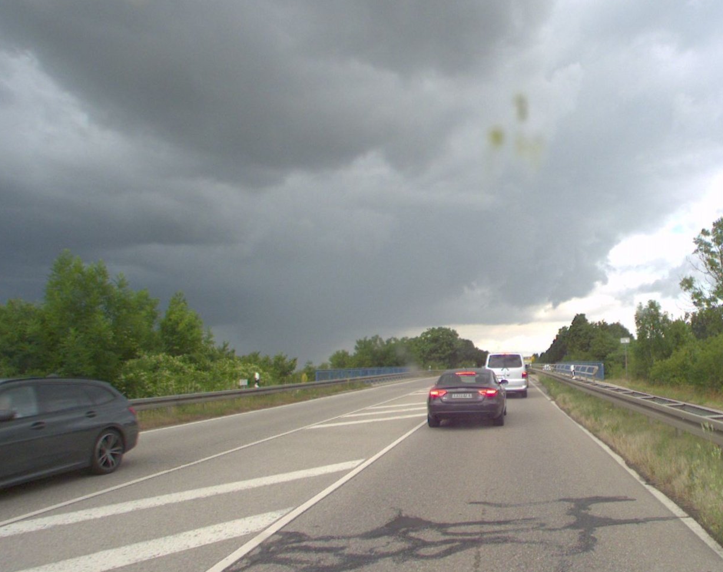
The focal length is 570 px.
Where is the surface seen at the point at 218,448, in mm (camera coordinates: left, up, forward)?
(2582, -3086, 11580)

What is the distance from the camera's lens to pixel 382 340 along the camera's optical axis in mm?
68293

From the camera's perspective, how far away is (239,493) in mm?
7258

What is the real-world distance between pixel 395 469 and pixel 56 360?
598 inches

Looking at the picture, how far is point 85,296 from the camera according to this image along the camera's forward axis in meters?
21.1

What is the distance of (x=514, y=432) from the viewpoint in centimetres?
1170

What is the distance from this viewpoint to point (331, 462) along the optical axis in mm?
9243

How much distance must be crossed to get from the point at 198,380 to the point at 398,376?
26.1 metres

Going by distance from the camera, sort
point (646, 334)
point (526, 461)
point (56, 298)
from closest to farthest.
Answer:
1. point (526, 461)
2. point (56, 298)
3. point (646, 334)

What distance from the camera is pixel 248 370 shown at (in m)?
28.3

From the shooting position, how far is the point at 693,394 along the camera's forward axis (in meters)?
19.7

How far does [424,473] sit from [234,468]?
3.16 metres

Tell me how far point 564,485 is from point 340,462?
3875mm

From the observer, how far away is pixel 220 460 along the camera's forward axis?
10087 mm

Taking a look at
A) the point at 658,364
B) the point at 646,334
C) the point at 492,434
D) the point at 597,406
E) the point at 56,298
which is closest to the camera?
the point at 492,434

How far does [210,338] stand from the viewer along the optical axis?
32027mm

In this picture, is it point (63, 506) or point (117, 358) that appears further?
point (117, 358)

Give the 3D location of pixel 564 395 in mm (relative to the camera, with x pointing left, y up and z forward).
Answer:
(-7567, -3952, 19961)

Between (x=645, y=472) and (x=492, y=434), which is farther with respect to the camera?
(x=492, y=434)

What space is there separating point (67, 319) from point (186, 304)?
37.0 feet

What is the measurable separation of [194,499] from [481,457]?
4.14 metres

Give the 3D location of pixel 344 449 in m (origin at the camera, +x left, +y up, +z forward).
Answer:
(0.25, -2.95, 10.53)

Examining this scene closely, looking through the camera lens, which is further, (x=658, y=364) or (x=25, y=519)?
(x=658, y=364)
